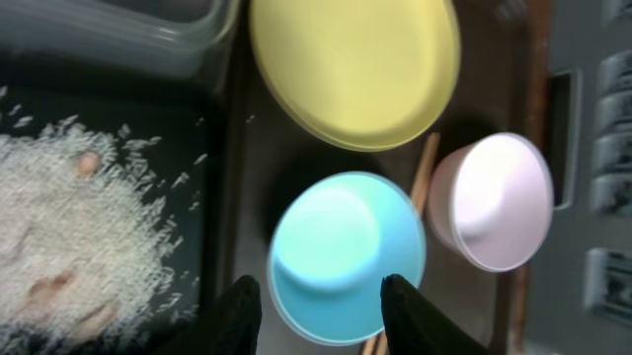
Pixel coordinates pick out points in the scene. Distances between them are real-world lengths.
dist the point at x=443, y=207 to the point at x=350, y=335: 12.9 cm
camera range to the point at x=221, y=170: 22.6 cm
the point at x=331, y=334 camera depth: 22.4 cm
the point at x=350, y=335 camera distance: 22.8 cm
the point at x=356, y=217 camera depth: 27.4 cm
